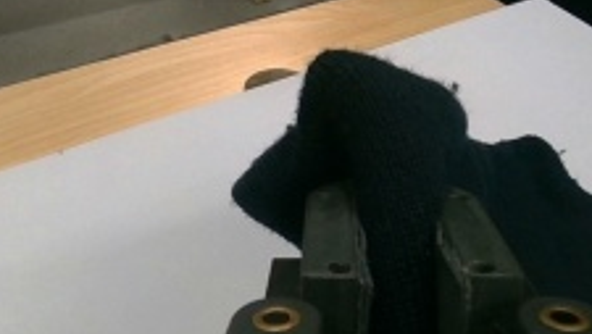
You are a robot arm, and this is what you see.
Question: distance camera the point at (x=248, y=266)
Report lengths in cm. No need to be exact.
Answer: 26

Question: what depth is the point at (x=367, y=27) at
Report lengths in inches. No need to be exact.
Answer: 18

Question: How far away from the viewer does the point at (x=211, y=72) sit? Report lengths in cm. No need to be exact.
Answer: 40

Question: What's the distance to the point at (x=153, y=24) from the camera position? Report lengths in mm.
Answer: 1544

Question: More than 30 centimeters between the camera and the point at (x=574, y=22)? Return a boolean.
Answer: True

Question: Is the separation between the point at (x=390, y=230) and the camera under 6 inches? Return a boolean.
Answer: True

